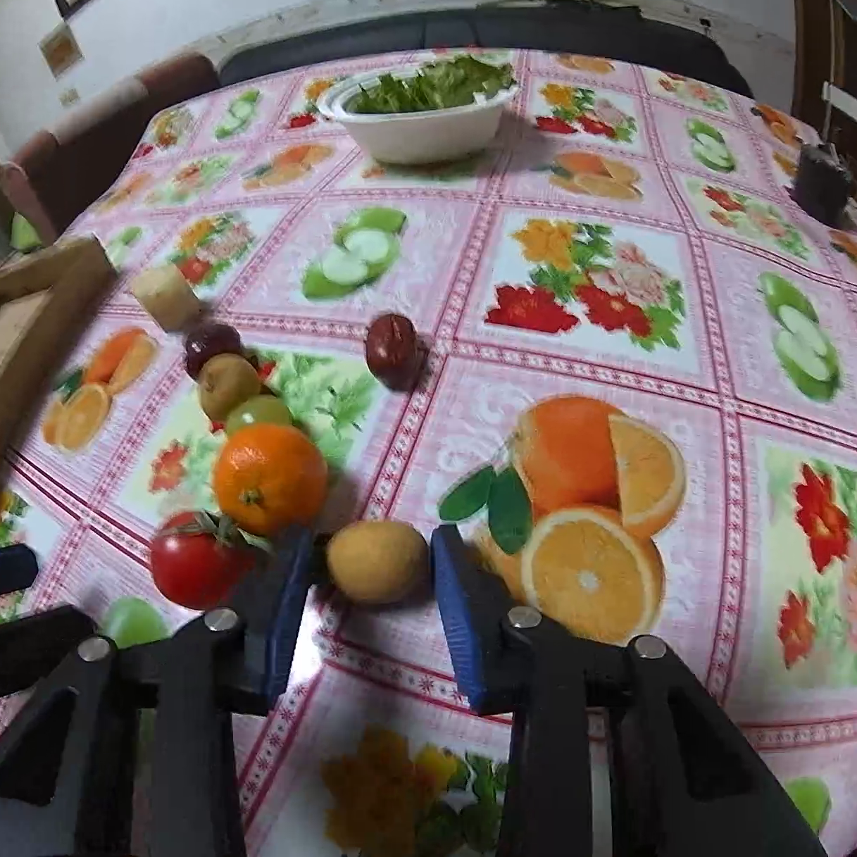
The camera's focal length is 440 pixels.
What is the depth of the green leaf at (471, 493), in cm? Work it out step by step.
Physical size ≈ 2.3 cm
Edges: (440, 519), (495, 475)
Apparent size = √((495 − 440)² + (519 − 475)²) = 70 px
Depth = focal length × physical size / apparent size = 440 × 2.3 / 70 = 14.5 cm
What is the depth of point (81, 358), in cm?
23.3
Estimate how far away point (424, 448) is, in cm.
14.8
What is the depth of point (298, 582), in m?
0.10
